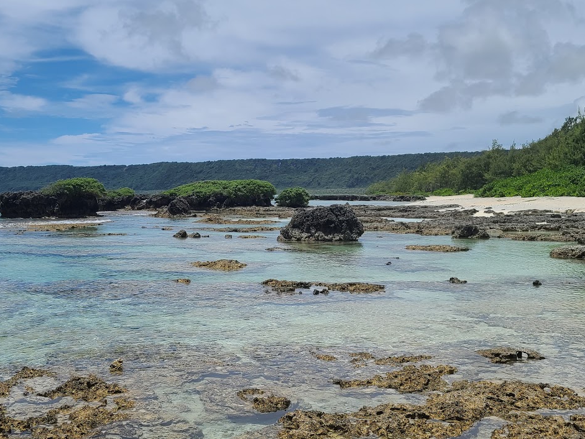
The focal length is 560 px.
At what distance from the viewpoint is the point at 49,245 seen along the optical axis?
27.4 m

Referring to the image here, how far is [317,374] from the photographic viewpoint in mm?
7842

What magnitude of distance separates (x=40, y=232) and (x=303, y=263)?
2379cm

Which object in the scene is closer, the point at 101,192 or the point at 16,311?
the point at 16,311

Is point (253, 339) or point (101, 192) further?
point (101, 192)

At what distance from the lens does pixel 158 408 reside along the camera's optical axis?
643 centimetres

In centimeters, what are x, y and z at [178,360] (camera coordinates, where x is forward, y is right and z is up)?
(833, -174, -216)

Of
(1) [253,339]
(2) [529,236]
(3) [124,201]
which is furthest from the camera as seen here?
(3) [124,201]

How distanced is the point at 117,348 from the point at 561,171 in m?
60.0

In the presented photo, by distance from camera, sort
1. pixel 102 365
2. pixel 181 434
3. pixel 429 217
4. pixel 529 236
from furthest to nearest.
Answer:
pixel 429 217 > pixel 529 236 > pixel 102 365 > pixel 181 434

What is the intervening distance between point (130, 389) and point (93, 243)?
23151 millimetres

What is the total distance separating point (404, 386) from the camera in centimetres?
734

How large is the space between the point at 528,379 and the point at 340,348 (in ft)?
9.21

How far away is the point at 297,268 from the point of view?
19138 millimetres

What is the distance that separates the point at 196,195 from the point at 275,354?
220 feet

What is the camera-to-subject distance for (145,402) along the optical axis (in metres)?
6.62

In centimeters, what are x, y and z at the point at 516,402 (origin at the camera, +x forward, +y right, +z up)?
(676, 261, -215)

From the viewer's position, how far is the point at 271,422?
6129mm

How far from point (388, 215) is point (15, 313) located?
42.9 metres

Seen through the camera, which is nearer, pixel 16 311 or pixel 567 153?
pixel 16 311

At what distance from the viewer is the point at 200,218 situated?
55.5 meters

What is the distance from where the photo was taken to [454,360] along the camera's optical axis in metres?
8.65

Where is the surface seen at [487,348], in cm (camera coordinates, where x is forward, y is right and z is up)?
(930, 314, -210)
